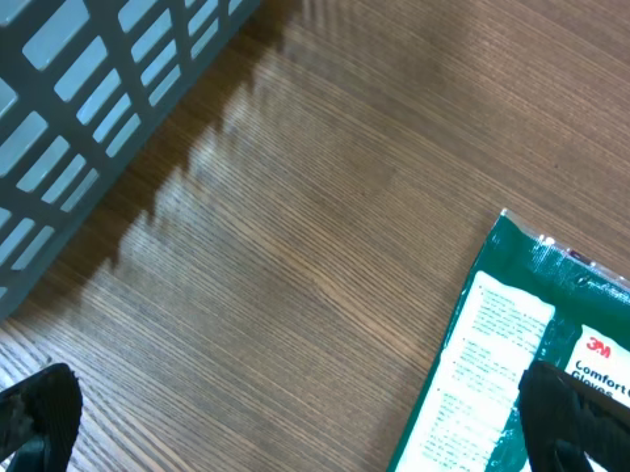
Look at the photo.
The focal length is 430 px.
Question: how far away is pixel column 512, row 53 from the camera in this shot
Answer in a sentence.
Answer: That's 32.3 cm.

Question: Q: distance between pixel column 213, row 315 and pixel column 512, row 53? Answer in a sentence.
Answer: My estimate is 28.9 cm.

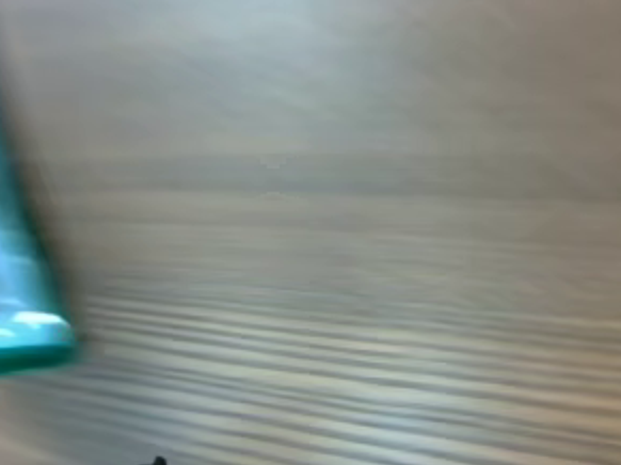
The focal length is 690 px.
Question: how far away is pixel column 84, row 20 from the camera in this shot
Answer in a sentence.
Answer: That's 27.0 cm.

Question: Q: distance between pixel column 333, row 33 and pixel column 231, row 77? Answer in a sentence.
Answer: My estimate is 4.4 cm.

